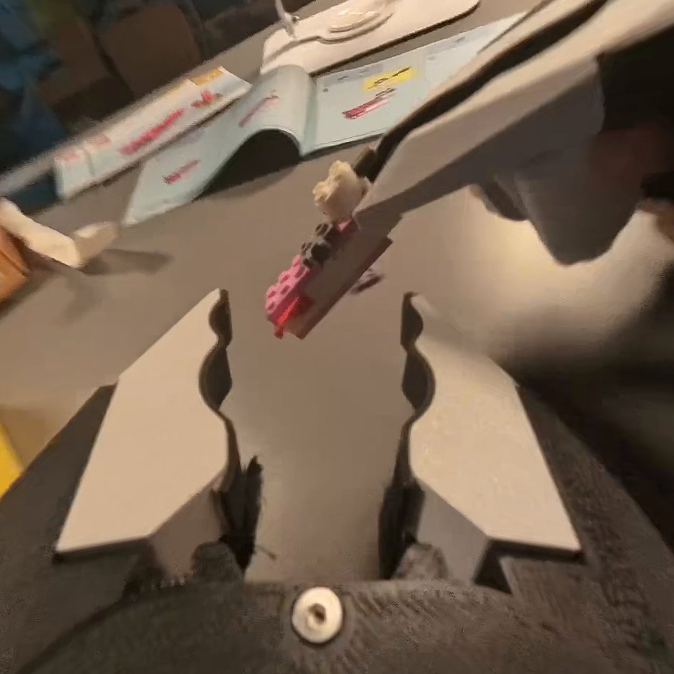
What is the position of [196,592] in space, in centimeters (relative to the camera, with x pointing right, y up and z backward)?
(-1.8, -3.3, -5.2)

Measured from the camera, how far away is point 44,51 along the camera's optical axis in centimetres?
344.6

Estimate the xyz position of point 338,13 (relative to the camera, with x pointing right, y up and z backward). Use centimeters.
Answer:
(0.0, 36.8, -46.4)

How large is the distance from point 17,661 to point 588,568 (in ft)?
0.250

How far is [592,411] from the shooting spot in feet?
0.516

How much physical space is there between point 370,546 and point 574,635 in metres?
0.110

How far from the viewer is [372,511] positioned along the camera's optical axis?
0.160 metres

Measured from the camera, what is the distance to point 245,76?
0.471 m

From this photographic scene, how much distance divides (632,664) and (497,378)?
0.179 ft

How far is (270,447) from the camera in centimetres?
18.9

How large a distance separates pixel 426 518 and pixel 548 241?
0.093 metres

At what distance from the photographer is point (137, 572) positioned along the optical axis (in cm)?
5.7

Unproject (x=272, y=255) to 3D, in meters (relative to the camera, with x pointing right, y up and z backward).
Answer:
(-0.044, 0.055, -0.269)

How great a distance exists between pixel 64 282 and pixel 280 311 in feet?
0.938

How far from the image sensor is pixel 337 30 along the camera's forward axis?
0.434 m

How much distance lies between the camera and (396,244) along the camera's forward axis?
240 mm

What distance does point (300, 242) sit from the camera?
0.879ft

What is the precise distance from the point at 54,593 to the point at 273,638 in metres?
0.032
